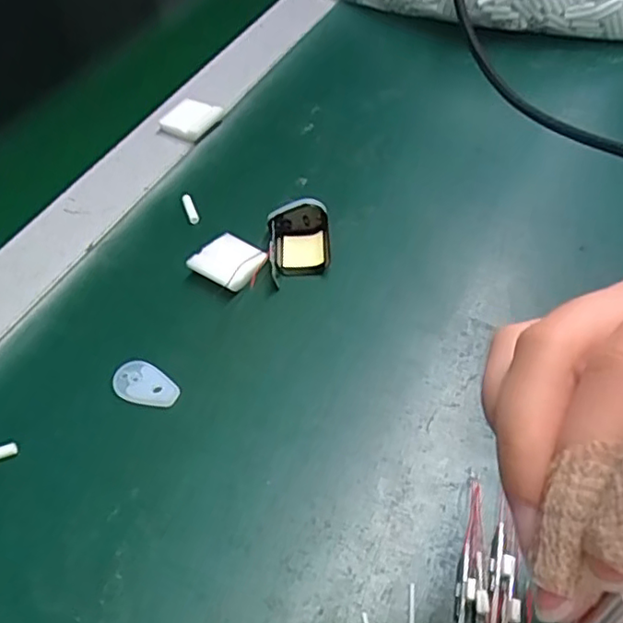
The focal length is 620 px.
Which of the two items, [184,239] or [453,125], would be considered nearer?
[184,239]

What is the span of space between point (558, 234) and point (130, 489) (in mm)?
289

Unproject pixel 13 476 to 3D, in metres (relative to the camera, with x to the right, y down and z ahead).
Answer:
(-0.141, 0.078, 0.292)

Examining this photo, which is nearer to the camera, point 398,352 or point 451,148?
point 398,352

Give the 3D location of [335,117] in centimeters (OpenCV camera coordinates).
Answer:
(1.7, -14.3, 45.5)

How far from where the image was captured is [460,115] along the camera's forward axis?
45.3 centimetres

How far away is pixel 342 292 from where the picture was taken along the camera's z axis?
357mm

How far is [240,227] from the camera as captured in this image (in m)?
0.387

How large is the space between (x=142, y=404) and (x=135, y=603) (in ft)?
0.310

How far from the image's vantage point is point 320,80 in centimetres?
48.4

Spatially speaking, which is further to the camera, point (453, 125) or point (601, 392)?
point (453, 125)

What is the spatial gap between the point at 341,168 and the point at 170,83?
156.3 centimetres

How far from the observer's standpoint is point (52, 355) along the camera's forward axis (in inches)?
12.94

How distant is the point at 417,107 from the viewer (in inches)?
18.01

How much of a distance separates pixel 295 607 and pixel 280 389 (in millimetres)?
104

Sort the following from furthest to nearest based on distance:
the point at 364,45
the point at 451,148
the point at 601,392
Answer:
the point at 364,45 > the point at 451,148 > the point at 601,392

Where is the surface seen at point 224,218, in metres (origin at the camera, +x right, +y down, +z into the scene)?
(-0.056, -0.059, 0.394)

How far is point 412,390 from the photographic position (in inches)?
12.54

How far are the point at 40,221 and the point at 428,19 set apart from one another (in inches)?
14.11

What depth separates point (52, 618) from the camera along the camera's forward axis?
25.6cm

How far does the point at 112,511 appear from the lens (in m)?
0.284

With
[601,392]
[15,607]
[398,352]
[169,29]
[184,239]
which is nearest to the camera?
[601,392]

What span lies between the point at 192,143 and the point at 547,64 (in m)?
0.292
